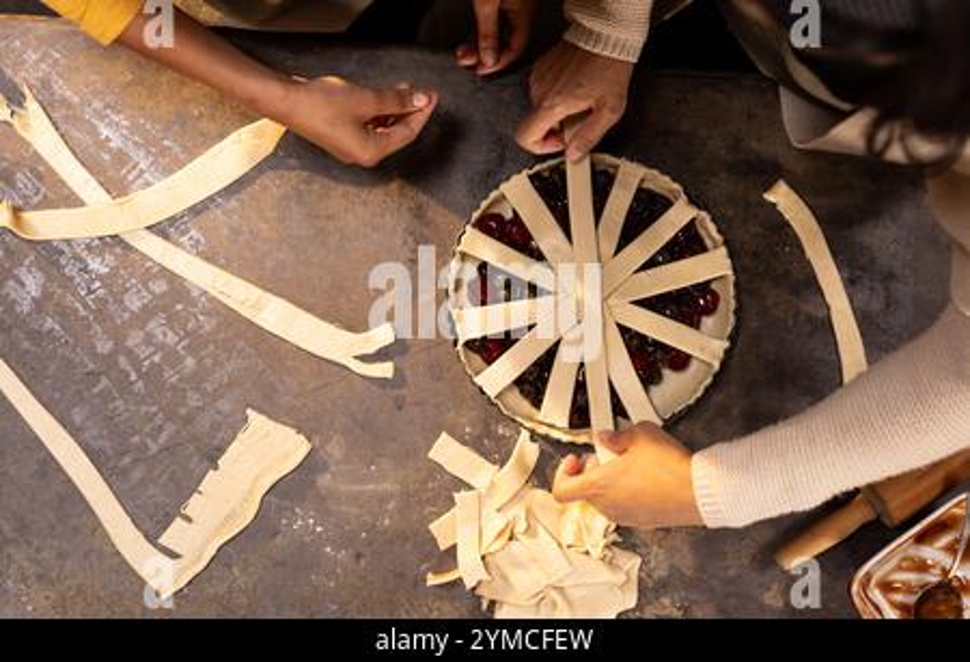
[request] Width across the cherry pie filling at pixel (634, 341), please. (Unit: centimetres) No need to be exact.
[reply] Best guess: 22 centimetres.
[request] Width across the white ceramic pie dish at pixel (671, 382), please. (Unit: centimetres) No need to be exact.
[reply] Best guess: 26 centimetres.
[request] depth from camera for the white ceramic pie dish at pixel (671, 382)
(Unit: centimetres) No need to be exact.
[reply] The camera is 134 centimetres from the white ceramic pie dish at pixel (671, 382).
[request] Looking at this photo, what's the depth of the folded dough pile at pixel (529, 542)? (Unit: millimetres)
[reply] About 1315 millimetres from the camera.
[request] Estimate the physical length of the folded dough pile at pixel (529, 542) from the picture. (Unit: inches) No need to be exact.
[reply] It's about 9 inches long.
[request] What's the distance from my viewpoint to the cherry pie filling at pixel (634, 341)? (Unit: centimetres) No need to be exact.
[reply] It's 133 centimetres away.
